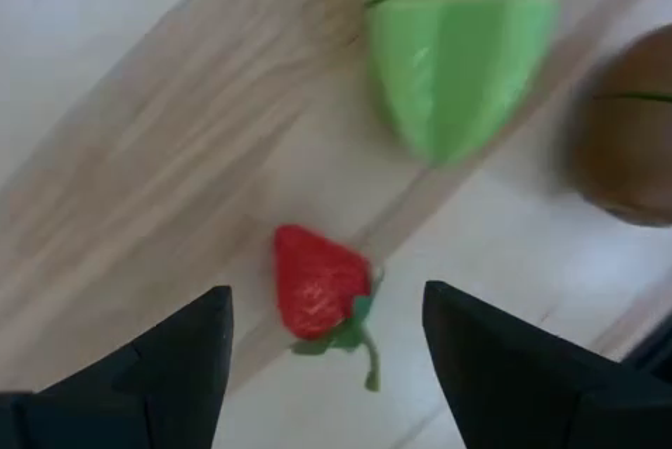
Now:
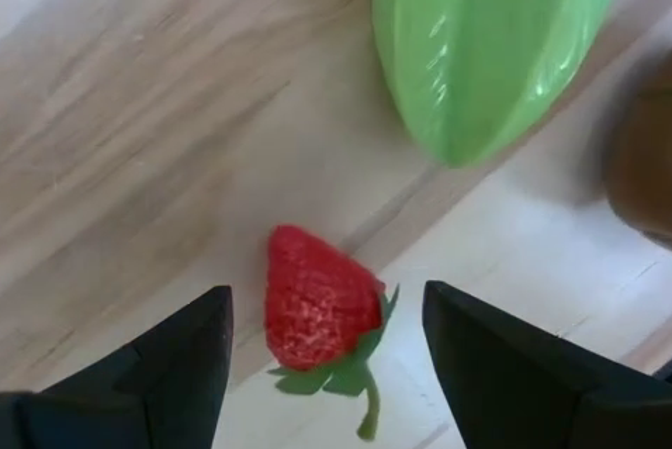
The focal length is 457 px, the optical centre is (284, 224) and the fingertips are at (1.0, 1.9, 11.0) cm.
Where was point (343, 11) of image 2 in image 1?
[347, 49]
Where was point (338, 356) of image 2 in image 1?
[338, 321]
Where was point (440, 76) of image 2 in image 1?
[425, 95]
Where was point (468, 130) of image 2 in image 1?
[449, 135]
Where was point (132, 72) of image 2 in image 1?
[190, 103]
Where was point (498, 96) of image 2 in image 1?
[470, 107]
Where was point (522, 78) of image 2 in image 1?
[488, 92]
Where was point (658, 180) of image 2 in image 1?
[610, 166]
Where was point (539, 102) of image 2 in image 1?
[502, 110]
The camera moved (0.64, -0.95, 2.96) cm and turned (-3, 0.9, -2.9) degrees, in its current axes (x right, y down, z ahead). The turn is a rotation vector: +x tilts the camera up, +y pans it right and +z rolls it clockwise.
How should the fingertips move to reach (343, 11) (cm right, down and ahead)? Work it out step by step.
In image 1: (347, 49)
Lens distortion: small
Corrected for the turn = (347, 49) rotated by (3, -0.9, 2.9) degrees = (351, 25)
Parallax in y = 25 − 11 = 14 px
Pixels from centre = 25 − 224 = -199 px
Depth = (focal length × move down − pixels from centre × move ahead) / parallax = (457 × (-0.95) − (-199) × 2.96) / 14 = (-434.15 − (-589.04)) / 14 = 154.89 / 14 = 11.1 cm
Right of the camera = (x − centre x) × depth / focal length = (343 − 284) × 11.1 / 457 = 1.4 cm
Down from the camera = (y − centre y) × depth / focal length = (11 − 224) × 11.1 / 457 = -5.2 cm
Offset = (right, down, depth) − fingertips = (1.4, -5.2, 11.1) − (1.0, 1.9, 11.0) = (0.4, -7.1, 0.1) cm
If I closed now, would that point be between the fingertips? no
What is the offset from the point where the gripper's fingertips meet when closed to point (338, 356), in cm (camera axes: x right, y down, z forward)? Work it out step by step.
In image 1: (338, 321)
Lens distortion: small
Corrected for the turn = (338, 321) rotated by (3, -0.9, 2.9) degrees = (326, 299)
Parallax in y = 299 − 356 = -57 px
Pixels from centre = 299 − 224 = 75 px
Depth = (focal length × move down − pixels from centre × move ahead) / parallax = (457 × (-0.95) − 75 × 2.96) / (-57) = (-434.15 − 222) / (-57) = -656.15 / (-57) = 11.5 cm
Right of the camera = (x − centre x) × depth / focal length = (338 − 284) × 11.5 / 457 = 1.4 cm
Down from the camera = (y − centre y) × depth / focal length = (356 − 224) × 11.5 / 457 = 3.3 cm
Offset = (right, down, depth) − fingertips = (1.4, 3.3, 11.5) − (1.0, 1.9, 11.0) = (0.4, 1.4, 0.5) cm
If I closed now, would that point be between the fingertips? maybe
